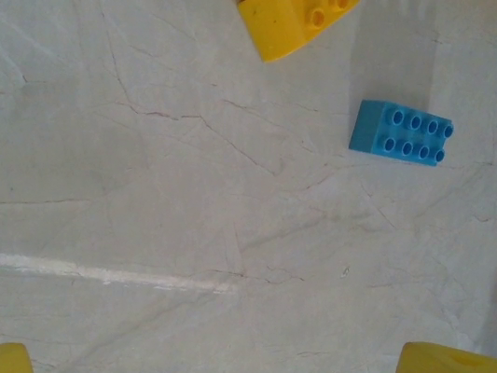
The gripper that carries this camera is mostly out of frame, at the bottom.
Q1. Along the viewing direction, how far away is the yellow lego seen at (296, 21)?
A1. 17.5 cm.

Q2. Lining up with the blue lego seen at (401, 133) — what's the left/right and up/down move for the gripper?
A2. Right: 11.8 cm, up: 2.3 cm.

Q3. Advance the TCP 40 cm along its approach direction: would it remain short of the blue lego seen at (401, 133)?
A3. Nope.

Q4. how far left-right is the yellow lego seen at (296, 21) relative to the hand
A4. Right: 4.1 cm.

